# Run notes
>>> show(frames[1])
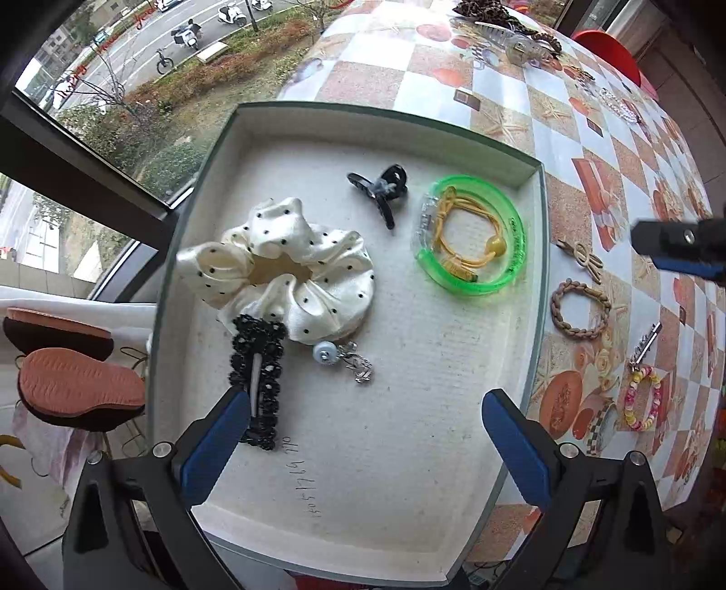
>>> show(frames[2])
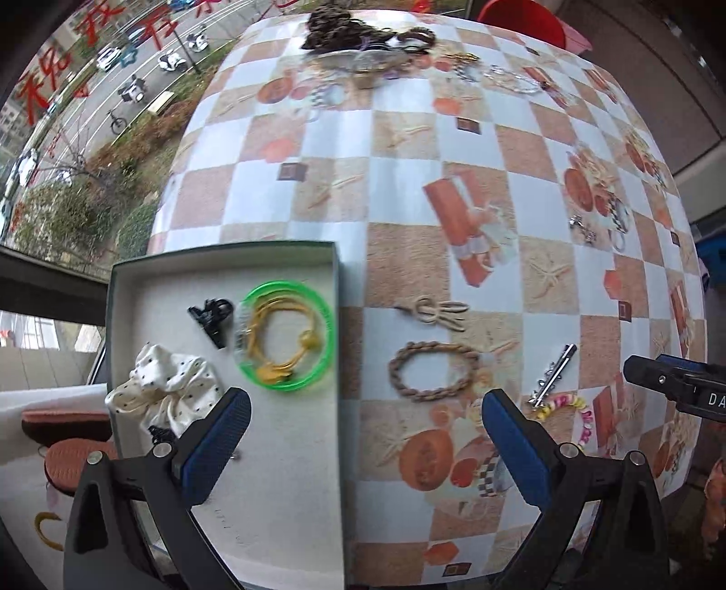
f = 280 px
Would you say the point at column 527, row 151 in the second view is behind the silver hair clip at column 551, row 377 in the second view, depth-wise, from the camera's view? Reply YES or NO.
YES
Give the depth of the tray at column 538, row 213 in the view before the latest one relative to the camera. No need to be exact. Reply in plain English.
The camera's distance to the tray at column 538, row 213 in the view before the latest one comes out to 0.14 metres.
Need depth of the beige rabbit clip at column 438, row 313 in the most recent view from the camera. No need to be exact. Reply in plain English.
Measured from the camera, the beige rabbit clip at column 438, row 313 in the most recent view is 0.20 metres away.
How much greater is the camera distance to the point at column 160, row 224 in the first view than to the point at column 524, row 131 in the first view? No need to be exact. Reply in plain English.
The depth of the point at column 160, row 224 in the first view exceeds that of the point at column 524, row 131 in the first view by 0.32 metres.
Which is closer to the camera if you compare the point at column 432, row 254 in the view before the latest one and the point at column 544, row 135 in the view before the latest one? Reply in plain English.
Of the two, the point at column 432, row 254 in the view before the latest one and the point at column 544, row 135 in the view before the latest one, the one nearest the camera is the point at column 432, row 254 in the view before the latest one.
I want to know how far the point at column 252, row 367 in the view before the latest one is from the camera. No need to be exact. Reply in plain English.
The point at column 252, row 367 in the view before the latest one appears at a camera distance of 0.14 metres.
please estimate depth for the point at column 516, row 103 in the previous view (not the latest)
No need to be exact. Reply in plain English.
Seen from the camera, the point at column 516, row 103 in the previous view (not the latest) lies at a depth of 0.19 metres.
